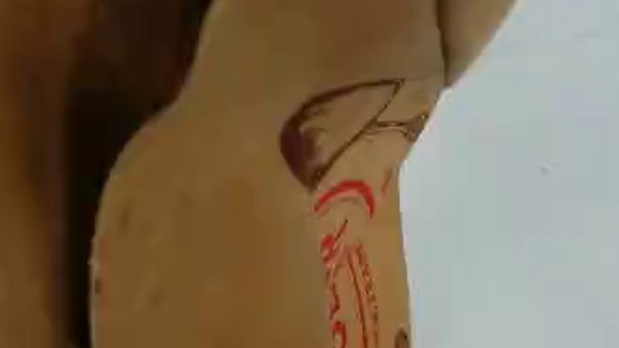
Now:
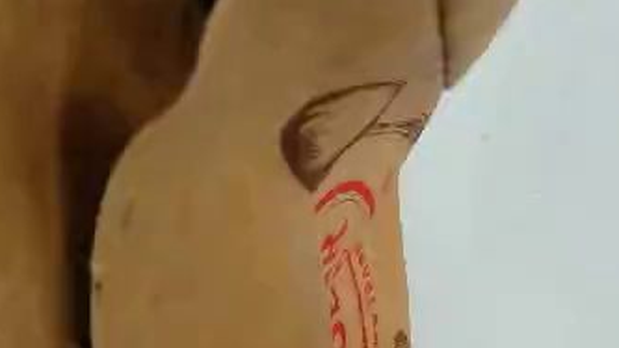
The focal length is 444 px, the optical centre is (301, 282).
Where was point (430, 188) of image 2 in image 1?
[473, 225]
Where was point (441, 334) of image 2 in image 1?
out of view
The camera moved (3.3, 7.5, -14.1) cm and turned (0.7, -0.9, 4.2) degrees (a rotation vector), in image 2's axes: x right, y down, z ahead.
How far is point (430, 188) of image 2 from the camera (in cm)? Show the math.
Match in image 1: (473, 225)
Lens distortion: small
Without the rotation = (473, 225) rotated by (-0.7, 0.9, -4.2) degrees = (476, 217)
Parallax in x = 476 − 430 = 46 px
Pixels from centre = 476 − 301 = 175 px
Depth = (focal length × move right − pixels from centre × move ahead) / parallax = (444 × 3.3 − 175 × (-14.1)) / 46 = (1465.2 − (-2467.5)) / 46 = 3932.7 / 46 = 85.5 cm
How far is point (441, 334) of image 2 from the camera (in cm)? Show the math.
Match in image 1: out of view, so can't triangulate
Depth by eye ≈ 90.8 cm
